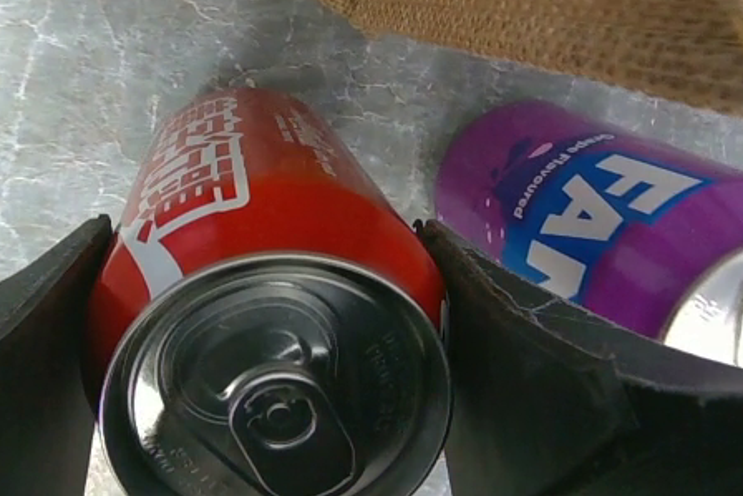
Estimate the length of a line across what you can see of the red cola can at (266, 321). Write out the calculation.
Physical size: about 5.7 cm
Edge pixels: (90, 333), (441, 310)
Apparent size = sqrt((441 - 90)^2 + (333 - 310)^2) = 352 px
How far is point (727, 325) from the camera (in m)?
0.130
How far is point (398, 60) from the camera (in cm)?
22.1
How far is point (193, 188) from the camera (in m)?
0.111
